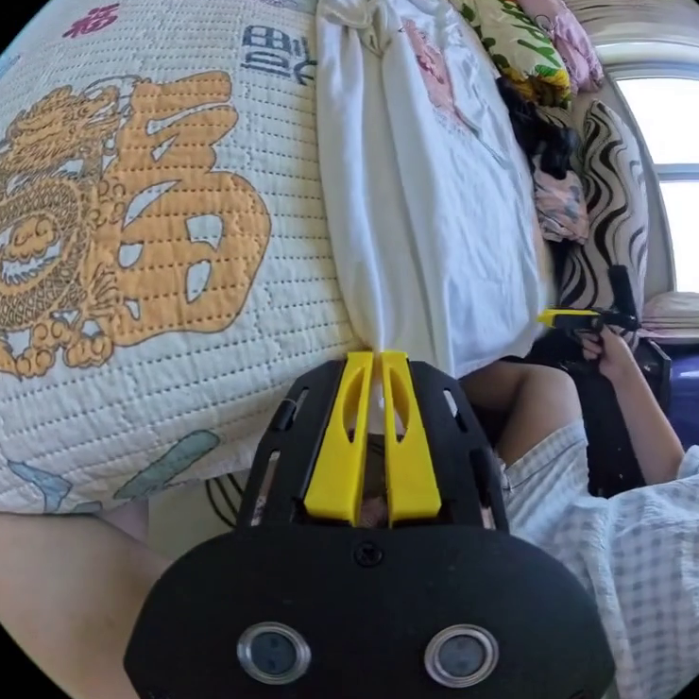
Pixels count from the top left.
lens-to-black t-shirt near 537,135 distance: 0.52 meters
more distant of point 279,499 / point 604,284: point 604,284
foreground pick, point 554,270 vs point 300,543: point 300,543
camera depth of point 550,297: 0.62 meters
farther of point 596,282 and point 417,466: point 596,282
